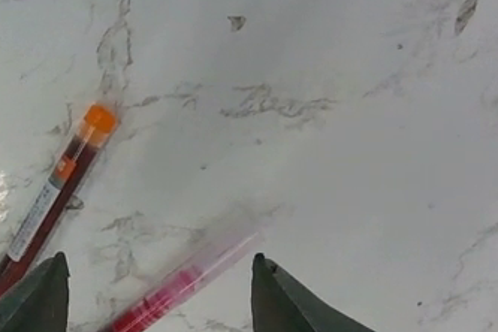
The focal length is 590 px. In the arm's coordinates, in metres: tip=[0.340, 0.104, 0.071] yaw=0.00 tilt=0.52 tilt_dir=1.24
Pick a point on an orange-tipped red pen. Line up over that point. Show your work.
Orange-tipped red pen: at (50, 208)
Where the gripper would land: (128, 190)
Offset right in the image ≈ -0.027 m
Offset up in the image ≈ -0.001 m
Image right, in the arm's axes = (cos(yaw), sin(yaw)) = (cos(0.00), sin(0.00)) = (1.000, 0.000)
Image up, in the arm's axes = (-sin(yaw), cos(yaw)) = (0.000, 1.000)
Move = offset right * image right + offset up * image up = -0.027 * (1.000, 0.000) + (-0.001) * (0.000, 1.000) = (-0.027, -0.001) m
Goal = tip + move = (0.340, 0.104) + (-0.027, -0.001) = (0.313, 0.103) m
Length of the move = sqrt((-0.027)^2 + (-0.001)^2) = 0.027 m
Lined up to begin with (within 0.02 m)? 0.027 >= 0.02, so no
